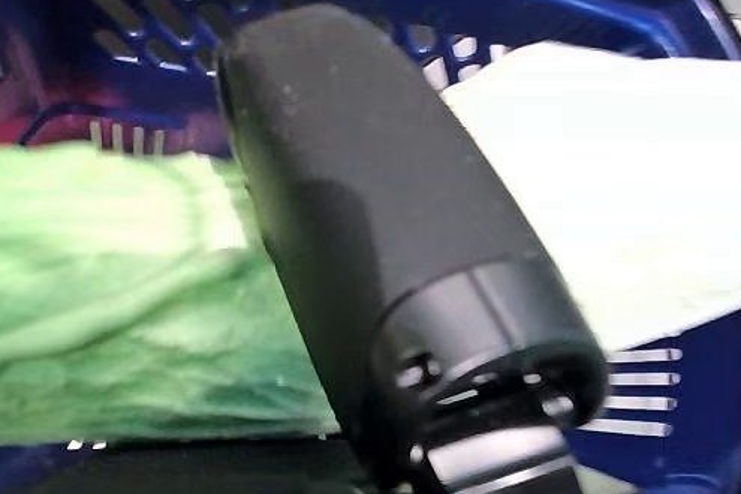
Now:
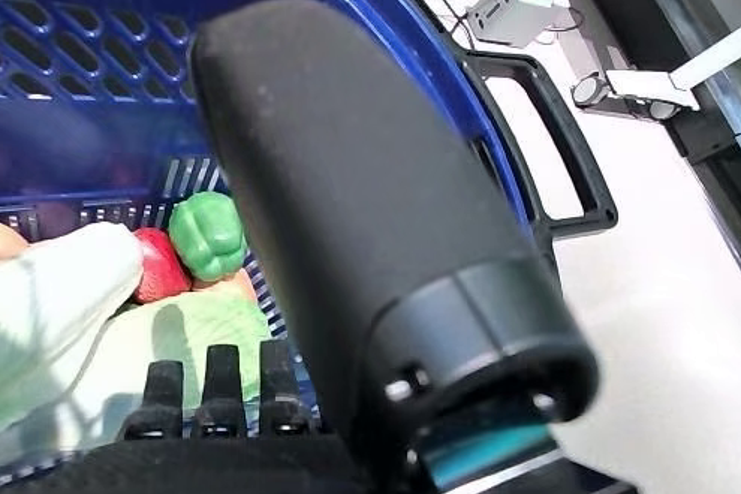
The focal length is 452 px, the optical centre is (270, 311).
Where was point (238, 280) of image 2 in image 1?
hidden
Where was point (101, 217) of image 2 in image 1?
hidden
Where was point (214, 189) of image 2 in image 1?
hidden
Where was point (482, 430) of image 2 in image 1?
on the gripper
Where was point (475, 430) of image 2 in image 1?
on the gripper
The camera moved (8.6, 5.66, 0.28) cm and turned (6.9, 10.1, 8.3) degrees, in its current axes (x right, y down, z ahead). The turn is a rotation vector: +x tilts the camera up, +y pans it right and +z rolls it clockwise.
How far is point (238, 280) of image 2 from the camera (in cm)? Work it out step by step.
In image 1: hidden, so can't triangulate
Depth ≈ 41.8 cm
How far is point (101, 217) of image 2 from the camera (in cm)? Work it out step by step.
In image 1: hidden, so can't triangulate
Depth ≈ 40.1 cm
